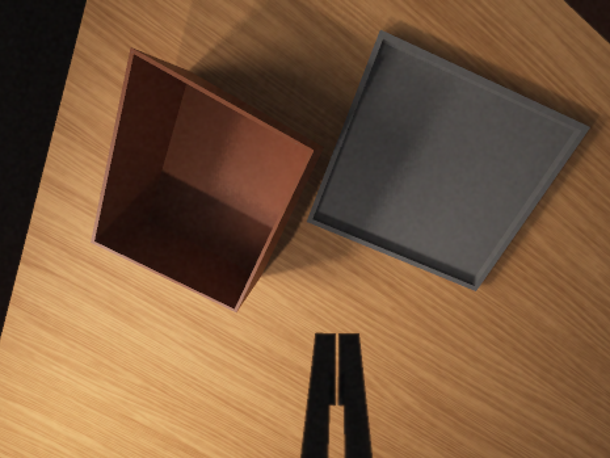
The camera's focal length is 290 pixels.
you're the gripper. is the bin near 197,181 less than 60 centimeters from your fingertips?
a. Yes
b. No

a. Yes

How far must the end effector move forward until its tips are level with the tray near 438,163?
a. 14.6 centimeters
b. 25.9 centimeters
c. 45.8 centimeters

b. 25.9 centimeters

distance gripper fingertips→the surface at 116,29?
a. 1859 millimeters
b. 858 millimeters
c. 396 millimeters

c. 396 millimeters

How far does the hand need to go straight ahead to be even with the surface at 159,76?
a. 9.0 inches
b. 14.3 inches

a. 9.0 inches

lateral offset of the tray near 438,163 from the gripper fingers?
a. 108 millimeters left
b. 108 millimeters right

b. 108 millimeters right

